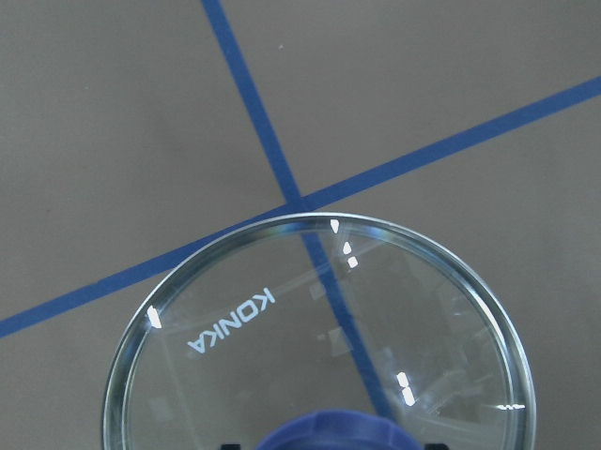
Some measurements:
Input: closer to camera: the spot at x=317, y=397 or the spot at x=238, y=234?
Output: spot at x=238, y=234
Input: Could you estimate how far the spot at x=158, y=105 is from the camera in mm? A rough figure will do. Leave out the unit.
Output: 264
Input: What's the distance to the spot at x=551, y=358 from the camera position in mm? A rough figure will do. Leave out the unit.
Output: 279
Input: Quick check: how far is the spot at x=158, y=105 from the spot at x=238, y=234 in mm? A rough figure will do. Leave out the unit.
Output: 113
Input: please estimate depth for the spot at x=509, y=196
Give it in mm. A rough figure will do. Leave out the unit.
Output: 268
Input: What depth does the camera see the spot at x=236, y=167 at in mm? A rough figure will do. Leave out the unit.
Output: 268
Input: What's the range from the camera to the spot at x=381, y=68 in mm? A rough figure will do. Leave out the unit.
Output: 260
